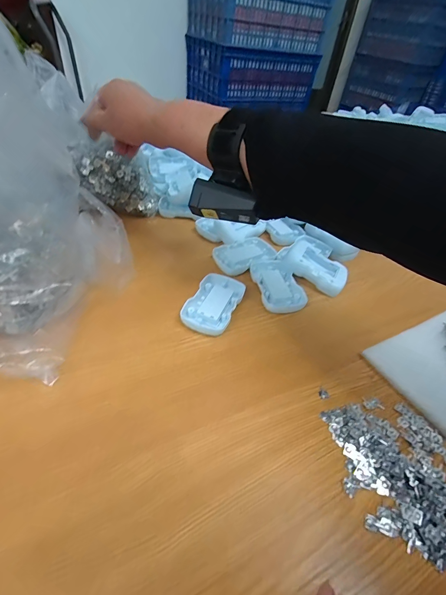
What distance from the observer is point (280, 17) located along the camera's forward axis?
169.1cm

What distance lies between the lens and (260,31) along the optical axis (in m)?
1.766

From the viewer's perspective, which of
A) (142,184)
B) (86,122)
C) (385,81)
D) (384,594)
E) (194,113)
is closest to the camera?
(384,594)

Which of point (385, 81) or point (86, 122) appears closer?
point (86, 122)

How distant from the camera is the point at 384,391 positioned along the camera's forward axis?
1.014 feet

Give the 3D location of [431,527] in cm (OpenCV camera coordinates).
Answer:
(15.5, 17.0, 22.5)

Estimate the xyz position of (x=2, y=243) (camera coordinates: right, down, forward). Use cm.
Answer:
(-19.9, -4.8, 27.3)

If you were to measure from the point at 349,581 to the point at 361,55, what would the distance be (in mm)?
2929

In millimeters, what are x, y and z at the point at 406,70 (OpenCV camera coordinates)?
(1227, -1517, 2025)

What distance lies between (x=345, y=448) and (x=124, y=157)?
461mm

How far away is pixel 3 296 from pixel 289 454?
293 millimetres

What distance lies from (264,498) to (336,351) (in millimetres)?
177

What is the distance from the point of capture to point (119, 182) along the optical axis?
45.2 centimetres

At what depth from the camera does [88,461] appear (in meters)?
0.234

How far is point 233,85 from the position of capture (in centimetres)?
193.7

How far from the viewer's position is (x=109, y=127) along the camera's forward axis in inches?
14.25

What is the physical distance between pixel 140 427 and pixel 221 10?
234.2 cm

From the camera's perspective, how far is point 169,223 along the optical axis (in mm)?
502

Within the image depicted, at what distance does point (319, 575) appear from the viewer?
200 mm

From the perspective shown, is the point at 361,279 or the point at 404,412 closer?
the point at 404,412

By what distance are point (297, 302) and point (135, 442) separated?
23.7cm

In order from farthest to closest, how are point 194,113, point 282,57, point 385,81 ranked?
1. point 385,81
2. point 282,57
3. point 194,113

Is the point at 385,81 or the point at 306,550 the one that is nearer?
the point at 306,550
